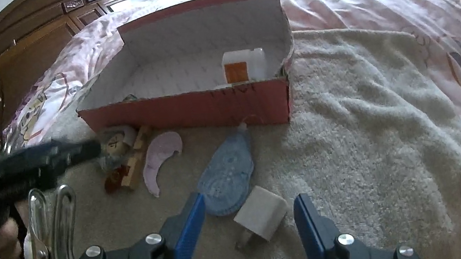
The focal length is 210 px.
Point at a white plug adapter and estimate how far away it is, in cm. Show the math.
Pixel: (262, 213)
Opposite edges: (239, 209), (275, 232)
Size in pixels = sqrt((275 - 239)^2 + (232 - 209)^2) = 43 px
Real size: about 2.8 cm
Distance = focal length * real size / size in pixels = 210 * 2.8 / 43 = 13.7 cm
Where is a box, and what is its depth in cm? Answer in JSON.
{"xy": [187, 111], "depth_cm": 19.5}
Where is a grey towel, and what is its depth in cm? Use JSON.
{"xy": [361, 149], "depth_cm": 16.6}
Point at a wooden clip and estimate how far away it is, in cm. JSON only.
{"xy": [137, 158], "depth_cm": 20.0}
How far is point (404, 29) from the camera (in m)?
0.256
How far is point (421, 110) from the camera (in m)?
0.173
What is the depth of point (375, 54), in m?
0.245
